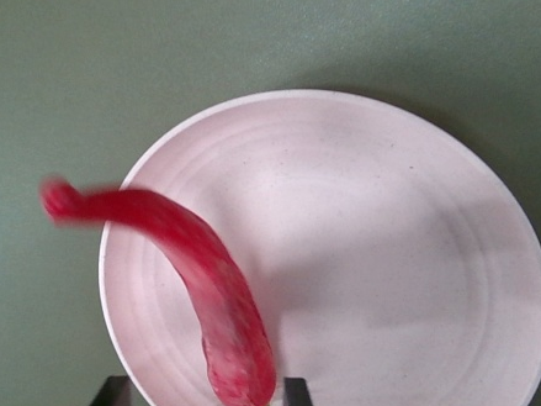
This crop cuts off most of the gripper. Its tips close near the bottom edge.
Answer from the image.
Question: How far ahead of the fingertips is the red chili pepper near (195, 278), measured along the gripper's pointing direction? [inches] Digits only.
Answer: 1.4

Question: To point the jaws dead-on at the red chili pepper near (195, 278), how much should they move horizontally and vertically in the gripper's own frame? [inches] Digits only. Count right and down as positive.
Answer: [-0.2, -1.4]

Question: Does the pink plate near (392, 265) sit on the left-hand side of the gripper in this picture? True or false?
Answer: false

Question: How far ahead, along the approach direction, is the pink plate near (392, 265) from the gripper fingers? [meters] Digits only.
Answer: 0.047

